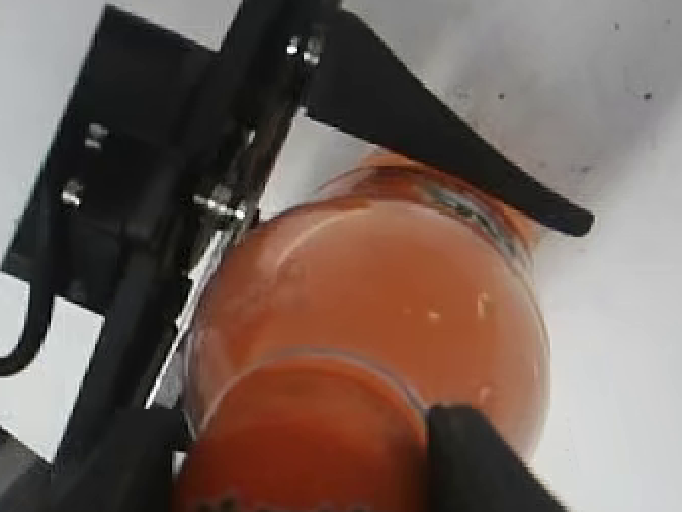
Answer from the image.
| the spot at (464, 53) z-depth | 332 mm |
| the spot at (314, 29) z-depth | 211 mm |
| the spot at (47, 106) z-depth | 142 mm |
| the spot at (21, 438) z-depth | 382 mm |
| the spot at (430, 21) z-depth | 334 mm |
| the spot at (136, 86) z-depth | 193 mm |
